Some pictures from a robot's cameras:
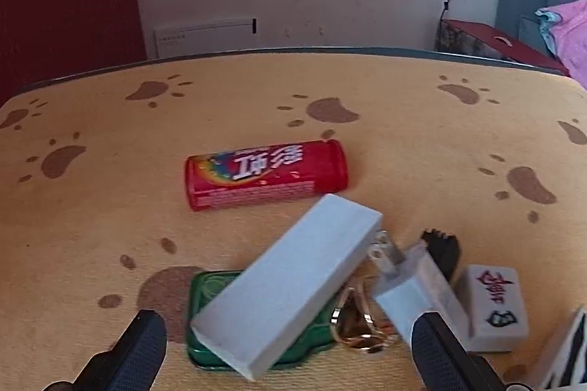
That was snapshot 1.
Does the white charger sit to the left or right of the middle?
right
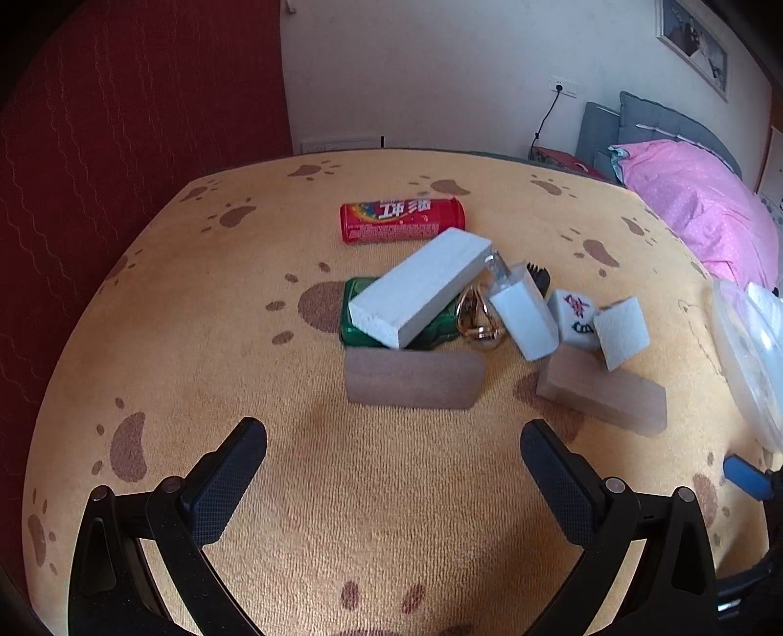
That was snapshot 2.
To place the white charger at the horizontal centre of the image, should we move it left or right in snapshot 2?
left
